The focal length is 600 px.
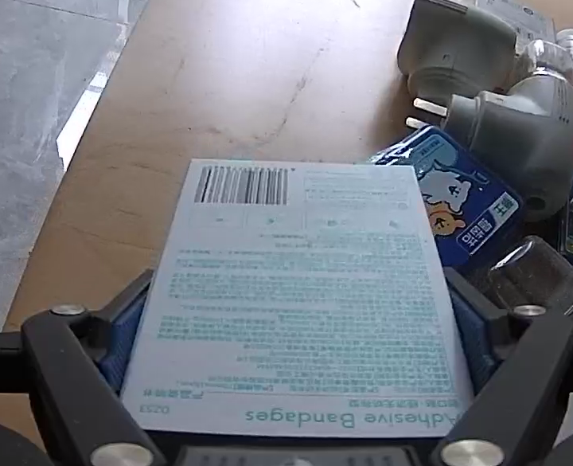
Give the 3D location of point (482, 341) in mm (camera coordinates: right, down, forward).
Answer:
(36, 21, 106)

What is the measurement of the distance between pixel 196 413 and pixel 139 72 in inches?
8.51

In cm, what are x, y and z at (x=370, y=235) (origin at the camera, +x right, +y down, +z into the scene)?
(1.9, 0.1, 13.4)

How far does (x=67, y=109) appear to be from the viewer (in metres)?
0.751

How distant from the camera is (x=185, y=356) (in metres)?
0.109

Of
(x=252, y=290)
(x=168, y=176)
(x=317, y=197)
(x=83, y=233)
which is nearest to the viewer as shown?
(x=252, y=290)

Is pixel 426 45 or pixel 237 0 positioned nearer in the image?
pixel 426 45

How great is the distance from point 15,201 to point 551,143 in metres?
0.601

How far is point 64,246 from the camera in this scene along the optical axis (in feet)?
0.706

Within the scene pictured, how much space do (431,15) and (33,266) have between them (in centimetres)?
21.3

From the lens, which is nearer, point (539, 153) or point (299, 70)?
point (539, 153)

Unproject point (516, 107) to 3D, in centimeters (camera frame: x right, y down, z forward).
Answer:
(10.0, -5.2, 24.0)

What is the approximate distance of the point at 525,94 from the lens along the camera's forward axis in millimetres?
251

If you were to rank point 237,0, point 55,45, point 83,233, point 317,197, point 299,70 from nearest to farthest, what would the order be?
point 317,197, point 83,233, point 299,70, point 237,0, point 55,45

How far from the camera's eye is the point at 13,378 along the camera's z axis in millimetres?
94

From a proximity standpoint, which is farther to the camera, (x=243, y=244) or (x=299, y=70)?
(x=299, y=70)

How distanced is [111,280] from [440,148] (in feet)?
0.458

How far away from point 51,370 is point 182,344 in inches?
1.27

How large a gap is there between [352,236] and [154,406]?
0.059 meters

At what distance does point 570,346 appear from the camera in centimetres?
9.0

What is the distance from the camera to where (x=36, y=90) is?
2.483 ft

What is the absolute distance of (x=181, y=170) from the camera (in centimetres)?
24.7

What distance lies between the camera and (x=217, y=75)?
0.940ft
